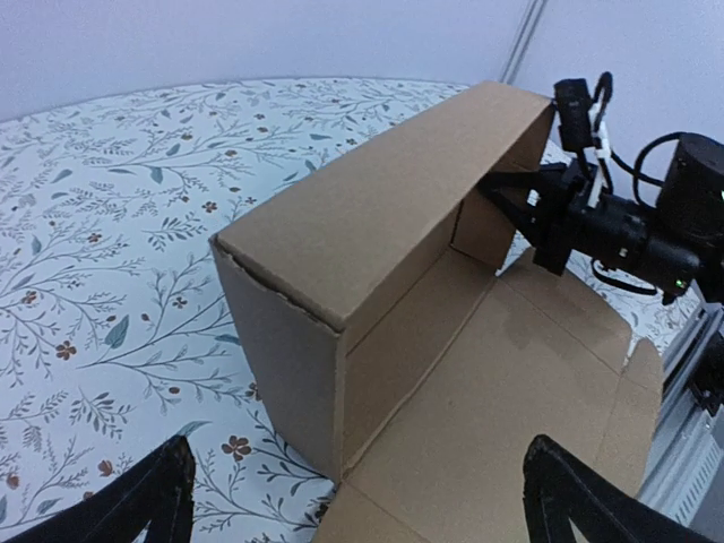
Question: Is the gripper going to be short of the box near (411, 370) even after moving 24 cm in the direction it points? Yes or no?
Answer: no

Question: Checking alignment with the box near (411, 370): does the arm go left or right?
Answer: right

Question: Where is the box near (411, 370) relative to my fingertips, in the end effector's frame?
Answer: right: 4.2 cm, down: 12.0 cm, forward: 18.1 cm

